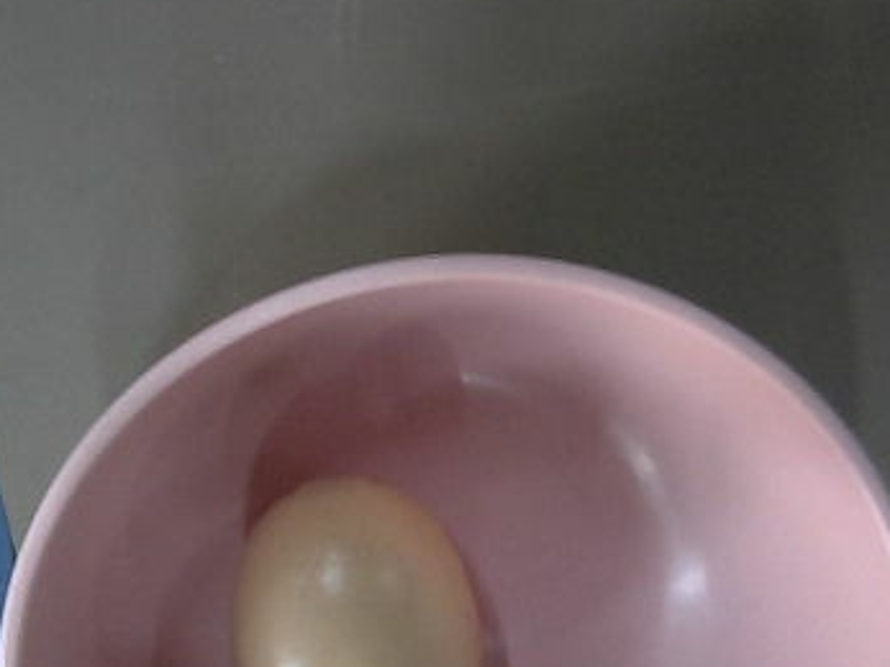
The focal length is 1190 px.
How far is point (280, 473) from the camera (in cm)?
20.7
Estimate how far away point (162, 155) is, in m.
0.201
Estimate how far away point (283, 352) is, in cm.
18.5
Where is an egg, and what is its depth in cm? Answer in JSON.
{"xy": [357, 619], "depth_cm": 19.5}
